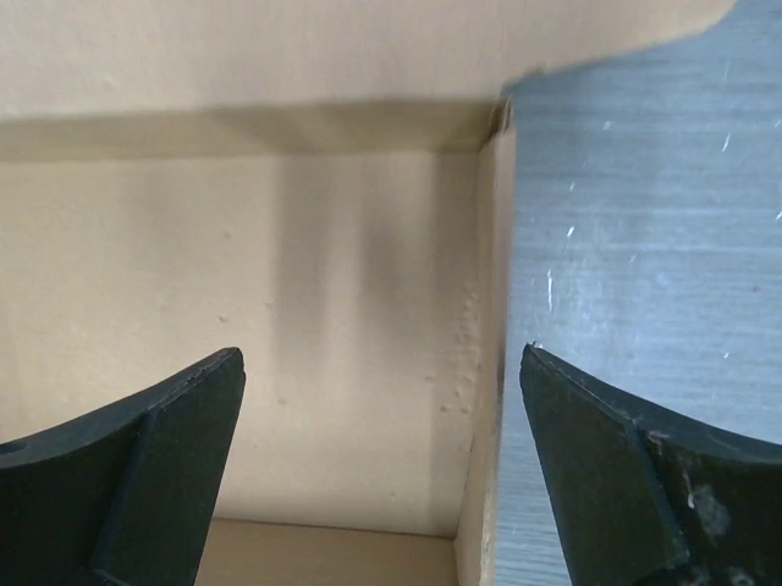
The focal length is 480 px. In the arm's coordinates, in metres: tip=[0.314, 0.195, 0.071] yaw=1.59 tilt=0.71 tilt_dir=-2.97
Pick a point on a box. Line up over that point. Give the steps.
Box: at (275, 180)
Where the gripper would land: (398, 316)
Error right in the picture ~ -0.051 m
Error up in the picture ~ 0.058 m
Picture right, in the arm's axes = (cos(yaw), sin(yaw)) = (cos(1.59), sin(1.59)) = (-0.019, 1.000)
Picture up, in the arm's axes = (-sin(yaw), cos(yaw)) = (-1.000, -0.019)
Move = error right * picture right + error up * picture up = -0.051 * (-0.019, 1.000) + 0.058 * (-1.000, -0.019) = (-0.057, -0.052) m
Goal = tip + move = (0.314, 0.195) + (-0.057, -0.052) = (0.257, 0.143) m
Distance to move = sqrt((-0.057)**2 + (-0.052)**2) = 0.077 m
Lined up before the move (within 0.02 m)? 0.077 >= 0.02, so no
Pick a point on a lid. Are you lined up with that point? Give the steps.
Lid: at (75, 55)
Where the gripper would land: (398, 316)
Error right in the picture ~ -0.135 m
Error up in the picture ~ 0.111 m
Picture right, in the arm's axes = (cos(yaw), sin(yaw)) = (cos(1.59), sin(1.59)) = (-0.019, 1.000)
Picture up, in the arm's axes = (-sin(yaw), cos(yaw)) = (-1.000, -0.019)
Move = error right * picture right + error up * picture up = -0.135 * (-0.019, 1.000) + 0.111 * (-1.000, -0.019) = (-0.108, -0.137) m
Goal = tip + move = (0.314, 0.195) + (-0.108, -0.137) = (0.206, 0.058) m
Distance to move = sqrt((-0.108)**2 + (-0.137)**2) = 0.174 m
Lined up (within 0.02 m)? 0.174 >= 0.02, so no
